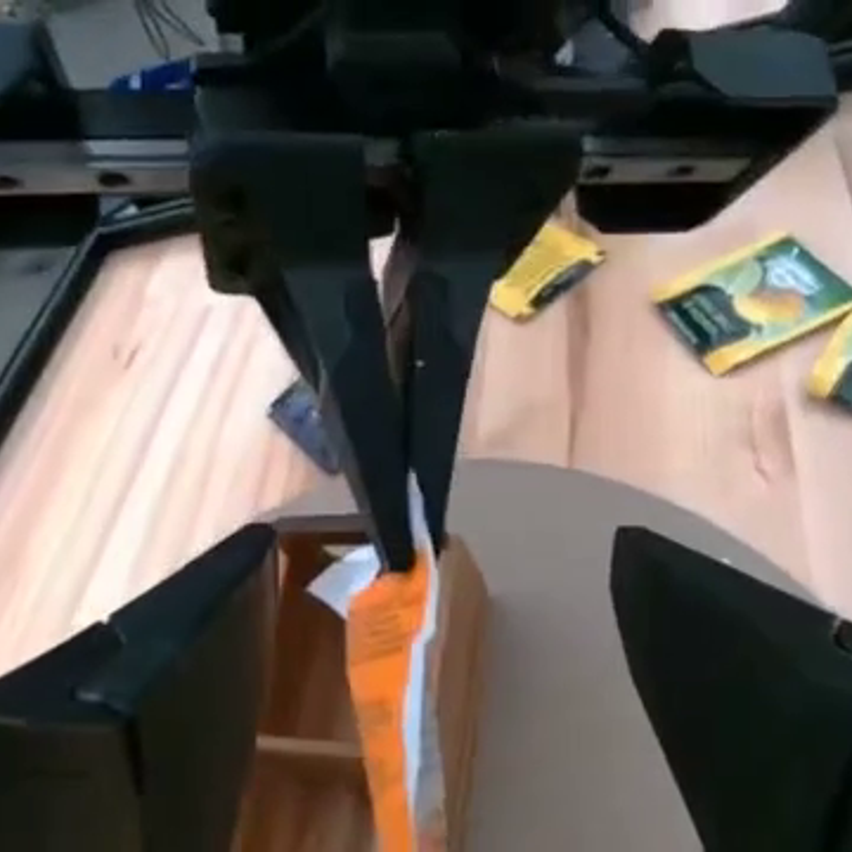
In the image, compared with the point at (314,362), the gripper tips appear lower.
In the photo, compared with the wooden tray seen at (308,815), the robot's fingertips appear higher.
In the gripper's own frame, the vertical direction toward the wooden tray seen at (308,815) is down.
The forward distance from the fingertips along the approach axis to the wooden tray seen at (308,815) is 12.3cm.
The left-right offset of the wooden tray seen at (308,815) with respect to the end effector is 3.7cm to the left.
